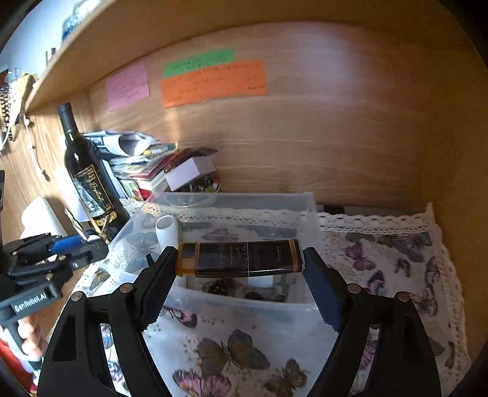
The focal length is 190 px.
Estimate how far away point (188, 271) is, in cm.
10.4
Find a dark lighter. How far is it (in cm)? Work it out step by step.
Position in the image: (241, 258)
Edge pixels: (239, 241), (241, 277)
Span in the image = √((241 - 239)² + (277 - 241)²) = 36 px
Actual span ≈ 2.2 cm
Distance from the camera = focal length · actual span / span in the image = 190 · 2.2 / 36 = 11.6 cm
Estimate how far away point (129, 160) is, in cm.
29.6
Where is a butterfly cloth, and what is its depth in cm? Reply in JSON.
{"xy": [381, 260], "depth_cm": 20.8}
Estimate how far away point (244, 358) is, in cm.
14.6
